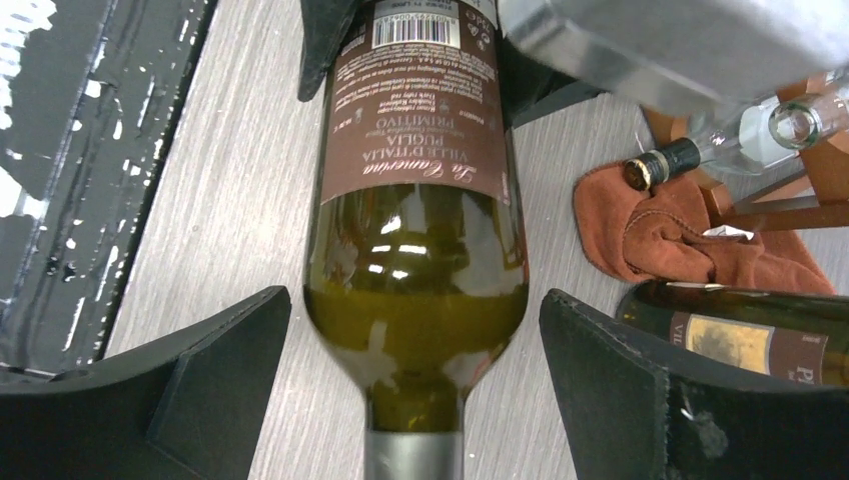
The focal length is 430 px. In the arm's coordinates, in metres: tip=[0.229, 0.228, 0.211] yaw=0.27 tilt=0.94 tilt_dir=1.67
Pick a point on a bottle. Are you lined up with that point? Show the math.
Bottle: at (416, 265)
Spot straight below the gripper: (410, 297)
Error right in the picture ≈ -0.006 m
Error up in the picture ≈ 0.011 m
Picture right, in the arm's axes = (cos(yaw), sin(yaw)) = (cos(0.27), sin(0.27)) = (0.964, 0.267)
Picture up, in the arm's axes = (-sin(yaw), cos(yaw)) = (-0.267, 0.964)
Move = error right * picture right + error up * picture up = -0.006 * (0.964, 0.267) + 0.011 * (-0.267, 0.964) = (-0.009, 0.009) m
Target = tip + move = (0.229, 0.228) + (-0.009, 0.009) = (0.220, 0.237) m
Length of the move = sqrt((-0.009)^2 + 0.009^2) = 0.013 m
Lined up (within 0.02 m)? 0.013 < 0.02, so yes
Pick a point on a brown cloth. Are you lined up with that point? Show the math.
Brown cloth: at (641, 227)
Spot straight below the gripper: (410, 297)
Error right in the picture ≈ 0.223 m
Error up in the picture ≈ 0.041 m
Picture right, in the arm's axes = (cos(yaw), sin(yaw)) = (cos(0.27), sin(0.27)) = (0.964, 0.267)
Picture up, in the arm's axes = (-sin(yaw), cos(yaw)) = (-0.267, 0.964)
Move = error right * picture right + error up * picture up = 0.223 * (0.964, 0.267) + 0.041 * (-0.267, 0.964) = (0.204, 0.099) m
Target = tip + move = (0.229, 0.228) + (0.204, 0.099) = (0.433, 0.327) m
Length of the move = sqrt(0.204^2 + 0.099^2) = 0.227 m
Lined up (within 0.02 m)? 0.227 >= 0.02, so no
